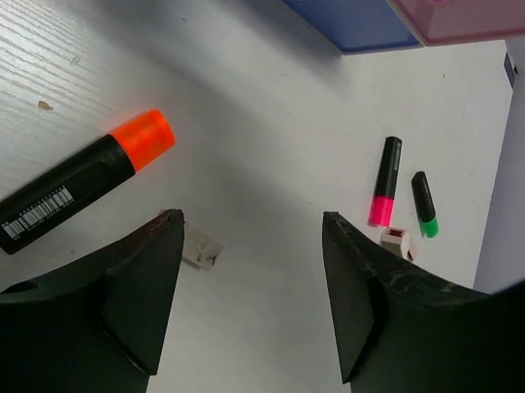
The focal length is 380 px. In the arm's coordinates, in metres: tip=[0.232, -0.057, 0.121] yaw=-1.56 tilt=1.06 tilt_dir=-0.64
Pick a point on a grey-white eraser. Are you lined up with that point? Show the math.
Grey-white eraser: pixel (200, 248)
Where the gripper would land if lowered vertically: (118, 189)
Offset right in the image ~ 0.052 m
Offset up in the image ~ -0.046 m
Image right, in the arm's axes = (cos(yaw), sin(yaw)) = (cos(-1.56), sin(-1.56)) = (0.011, -1.000)
Image up, in the arm's axes = (-sin(yaw), cos(yaw)) = (1.000, 0.011)
Move = offset right * image right + offset up * image up = 0.052 * (0.011, -1.000) + (-0.046) * (1.000, 0.011) = (-0.045, -0.053) m
Goal = tip + move = (0.232, -0.057) + (-0.045, -0.053) = (0.187, -0.110) m
Distance to move = sqrt((-0.045)**2 + (-0.053)**2) = 0.070 m
Lined up (within 0.02 m)? 0.070 >= 0.02, so no
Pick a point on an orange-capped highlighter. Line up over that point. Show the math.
Orange-capped highlighter: pixel (80, 183)
Where the gripper would land if lowered vertically: (118, 189)
Offset right in the image ~ -0.027 m
Offset up in the image ~ 0.007 m
Image right, in the arm's axes = (cos(yaw), sin(yaw)) = (cos(-1.56), sin(-1.56)) = (0.011, -1.000)
Image up, in the arm's axes = (-sin(yaw), cos(yaw)) = (1.000, 0.011)
Move = offset right * image right + offset up * image up = -0.027 * (0.011, -1.000) + 0.007 * (1.000, 0.011) = (0.007, 0.027) m
Goal = tip + move = (0.232, -0.057) + (0.007, 0.027) = (0.239, -0.030) m
Distance to move = sqrt(0.007**2 + 0.027**2) = 0.028 m
Lined up already (within 0.02 m)? 0.028 >= 0.02, so no
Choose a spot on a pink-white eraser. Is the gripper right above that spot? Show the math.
Pink-white eraser: pixel (399, 242)
Where the gripper would land if lowered vertically: (118, 189)
Offset right in the image ~ 0.327 m
Offset up in the image ~ -0.096 m
Image right, in the arm's axes = (cos(yaw), sin(yaw)) = (cos(-1.56), sin(-1.56)) = (0.011, -1.000)
Image up, in the arm's axes = (-sin(yaw), cos(yaw)) = (1.000, 0.011)
Move = offset right * image right + offset up * image up = 0.327 * (0.011, -1.000) + (-0.096) * (1.000, 0.011) = (-0.092, -0.328) m
Goal = tip + move = (0.232, -0.057) + (-0.092, -0.328) = (0.140, -0.385) m
Distance to move = sqrt((-0.092)**2 + (-0.328)**2) = 0.341 m
Lined up (within 0.02 m)? 0.341 >= 0.02, so no
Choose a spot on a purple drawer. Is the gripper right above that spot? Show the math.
Purple drawer: pixel (350, 21)
Where the gripper would land if lowered vertically: (118, 189)
Offset right in the image ~ 0.178 m
Offset up in the image ~ 0.123 m
Image right, in the arm's axes = (cos(yaw), sin(yaw)) = (cos(-1.56), sin(-1.56)) = (0.011, -1.000)
Image up, in the arm's axes = (-sin(yaw), cos(yaw)) = (1.000, 0.011)
Move = offset right * image right + offset up * image up = 0.178 * (0.011, -1.000) + 0.123 * (1.000, 0.011) = (0.125, -0.177) m
Goal = tip + move = (0.232, -0.057) + (0.125, -0.177) = (0.357, -0.234) m
Distance to move = sqrt(0.125**2 + (-0.177)**2) = 0.217 m
Lined up (within 0.02 m)? 0.217 >= 0.02, so no
